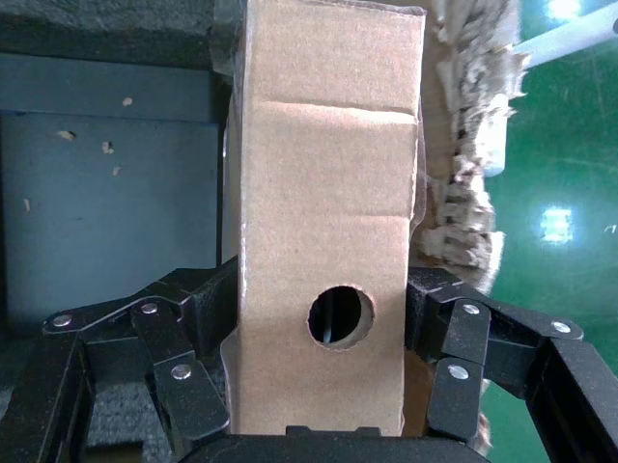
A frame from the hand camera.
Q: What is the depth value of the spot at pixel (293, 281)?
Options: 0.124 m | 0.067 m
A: 0.124 m
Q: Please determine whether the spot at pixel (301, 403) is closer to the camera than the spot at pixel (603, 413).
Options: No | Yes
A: No
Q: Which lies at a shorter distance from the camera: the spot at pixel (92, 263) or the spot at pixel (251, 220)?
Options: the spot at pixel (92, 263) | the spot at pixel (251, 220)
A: the spot at pixel (251, 220)
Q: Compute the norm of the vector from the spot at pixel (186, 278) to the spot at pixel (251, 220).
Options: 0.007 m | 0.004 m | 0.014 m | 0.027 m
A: 0.027 m
